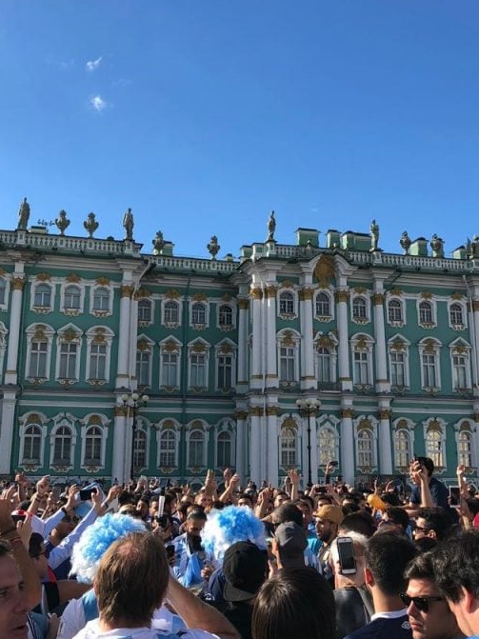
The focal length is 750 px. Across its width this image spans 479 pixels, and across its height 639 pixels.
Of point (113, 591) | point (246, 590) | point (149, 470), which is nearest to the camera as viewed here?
point (113, 591)

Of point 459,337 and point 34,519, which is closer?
point 34,519

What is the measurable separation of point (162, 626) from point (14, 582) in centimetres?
119

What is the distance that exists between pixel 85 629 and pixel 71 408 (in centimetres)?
3786

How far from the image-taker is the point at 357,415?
44157 millimetres

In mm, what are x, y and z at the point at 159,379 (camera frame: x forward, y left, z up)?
(44310, 4710, -3524)

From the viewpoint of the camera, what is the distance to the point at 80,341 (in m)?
41.9

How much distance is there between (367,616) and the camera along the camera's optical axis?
584 cm

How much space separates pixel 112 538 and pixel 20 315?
121ft

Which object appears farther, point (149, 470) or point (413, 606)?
point (149, 470)

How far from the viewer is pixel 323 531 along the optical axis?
9.63 meters

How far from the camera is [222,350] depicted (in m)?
45.6

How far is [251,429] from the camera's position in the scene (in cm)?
4218

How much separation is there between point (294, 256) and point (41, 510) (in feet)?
110

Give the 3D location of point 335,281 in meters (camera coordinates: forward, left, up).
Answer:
(45.26, -5.81, 2.31)

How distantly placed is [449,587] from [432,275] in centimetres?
4545

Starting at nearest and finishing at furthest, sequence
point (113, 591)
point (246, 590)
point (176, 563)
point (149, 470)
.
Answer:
1. point (113, 591)
2. point (246, 590)
3. point (176, 563)
4. point (149, 470)

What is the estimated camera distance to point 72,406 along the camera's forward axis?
41.0 meters

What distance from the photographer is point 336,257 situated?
44925 millimetres

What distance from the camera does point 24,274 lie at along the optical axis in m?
41.3

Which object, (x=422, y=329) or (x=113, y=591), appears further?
(x=422, y=329)

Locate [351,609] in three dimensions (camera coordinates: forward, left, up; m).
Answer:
(5.84, -0.86, -2.23)

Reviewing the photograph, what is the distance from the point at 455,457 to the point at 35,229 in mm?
28204
